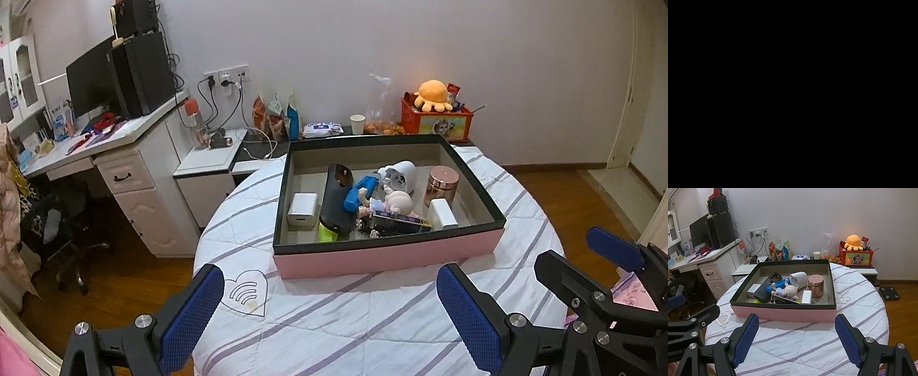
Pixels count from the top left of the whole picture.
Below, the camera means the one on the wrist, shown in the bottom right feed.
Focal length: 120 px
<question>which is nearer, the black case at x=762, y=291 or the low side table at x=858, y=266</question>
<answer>black case</answer>
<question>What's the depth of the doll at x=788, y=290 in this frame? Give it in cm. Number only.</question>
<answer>34</answer>
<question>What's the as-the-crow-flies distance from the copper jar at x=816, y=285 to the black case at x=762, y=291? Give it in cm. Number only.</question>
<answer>16</answer>
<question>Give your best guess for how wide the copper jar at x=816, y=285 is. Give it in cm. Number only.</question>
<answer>4</answer>
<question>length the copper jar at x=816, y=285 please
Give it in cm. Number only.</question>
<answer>7</answer>
